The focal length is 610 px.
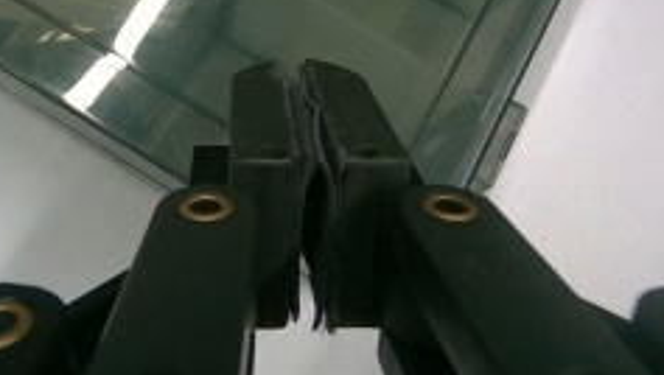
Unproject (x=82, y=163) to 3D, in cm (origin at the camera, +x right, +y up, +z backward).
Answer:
(-6.5, 0.6, -15.2)

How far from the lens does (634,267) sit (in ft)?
0.61

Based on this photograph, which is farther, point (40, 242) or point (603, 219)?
point (603, 219)

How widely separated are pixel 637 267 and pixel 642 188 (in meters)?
0.02

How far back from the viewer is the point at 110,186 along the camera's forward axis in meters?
0.15

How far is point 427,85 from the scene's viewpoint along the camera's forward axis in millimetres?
137

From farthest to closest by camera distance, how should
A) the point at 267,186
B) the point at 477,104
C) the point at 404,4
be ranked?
the point at 404,4
the point at 477,104
the point at 267,186

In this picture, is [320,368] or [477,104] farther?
[320,368]

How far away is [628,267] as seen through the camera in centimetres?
18.6

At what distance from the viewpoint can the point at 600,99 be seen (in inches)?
7.73

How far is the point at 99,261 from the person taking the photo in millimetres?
148

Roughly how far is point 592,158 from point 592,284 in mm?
37

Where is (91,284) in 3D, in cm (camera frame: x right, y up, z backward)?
(-6.0, -2.4, -14.7)

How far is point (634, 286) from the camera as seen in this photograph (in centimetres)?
18.5

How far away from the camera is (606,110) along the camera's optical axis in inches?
7.72

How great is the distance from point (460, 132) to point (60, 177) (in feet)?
0.33

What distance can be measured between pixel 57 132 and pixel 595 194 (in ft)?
0.50

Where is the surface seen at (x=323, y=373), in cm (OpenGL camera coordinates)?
(-0.3, -4.6, -15.8)

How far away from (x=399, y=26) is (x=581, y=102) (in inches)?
2.38

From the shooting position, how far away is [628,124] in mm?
197

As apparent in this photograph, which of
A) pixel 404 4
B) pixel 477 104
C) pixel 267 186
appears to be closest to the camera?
pixel 267 186
